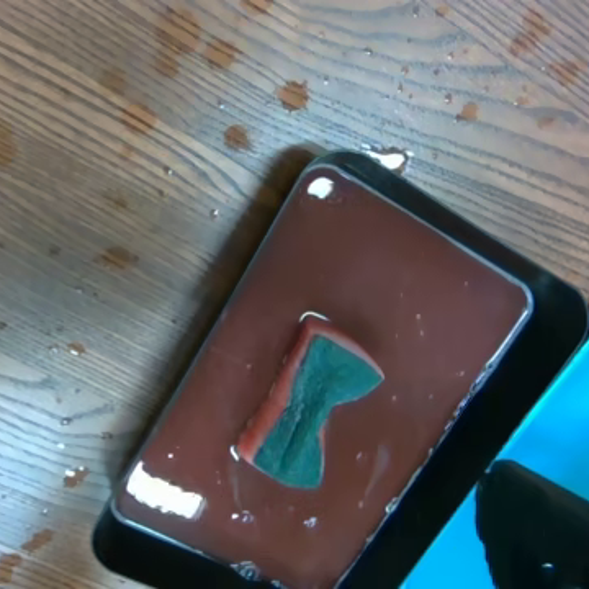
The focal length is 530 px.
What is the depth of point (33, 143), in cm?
28.2
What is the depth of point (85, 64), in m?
0.274
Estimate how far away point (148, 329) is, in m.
0.312
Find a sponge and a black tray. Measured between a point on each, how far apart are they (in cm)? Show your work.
Sponge: at (331, 373), depth ≈ 32.0 cm
Black tray: at (134, 553), depth ≈ 32.9 cm
Offset across the image ≈ 16.5 cm
Depth offset = 32.9 - 32.0 = 0.9 cm
Straight-line distance = √(offset across the image² + depth offset²) = √(16.5² + 0.9²) = 16.5 cm
